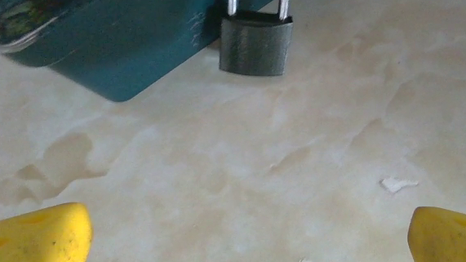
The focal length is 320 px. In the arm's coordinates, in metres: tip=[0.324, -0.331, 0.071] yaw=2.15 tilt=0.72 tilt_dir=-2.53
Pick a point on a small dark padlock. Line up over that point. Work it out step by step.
Small dark padlock: at (256, 38)
Going straight down, the gripper lands at: (252, 211)
Gap right in the picture ≈ 0.002 m
Gap up in the picture ≈ 0.073 m
Picture right, in the arm's axes = (cos(yaw), sin(yaw)) = (cos(2.15), sin(2.15)) = (-0.547, 0.837)
Picture up, in the arm's axes = (-sin(yaw), cos(yaw)) = (-0.837, -0.547)
Move = gap right × picture right + gap up × picture up = 0.002 × (-0.547, 0.837) + 0.073 × (-0.837, -0.547) = (-0.062, -0.038) m
Goal = tip + move = (0.324, -0.331) + (-0.062, -0.038) = (0.262, -0.369) m
Distance to move = √((-0.062)² + (-0.038)²) = 0.073 m
Already lined up (within 0.02 m)? 0.073 ≥ 0.02, so no
